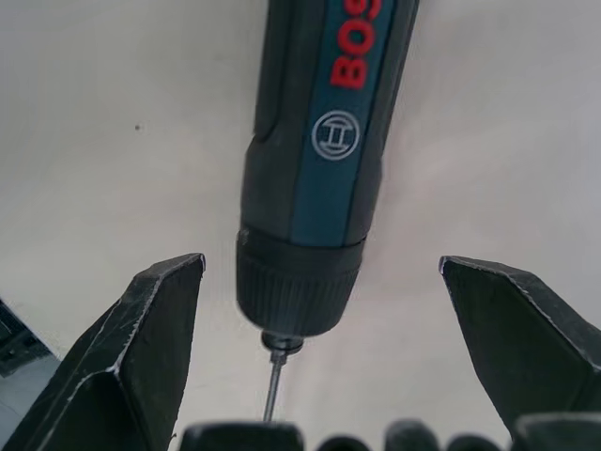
Comparing point (x=54, y=285) and point (x=533, y=377), the smaller distance from the camera belongs to point (x=533, y=377).
Point (x=446, y=88) sits 107 mm from the camera.
The scene depth at point (x=31, y=306) is 149 mm.
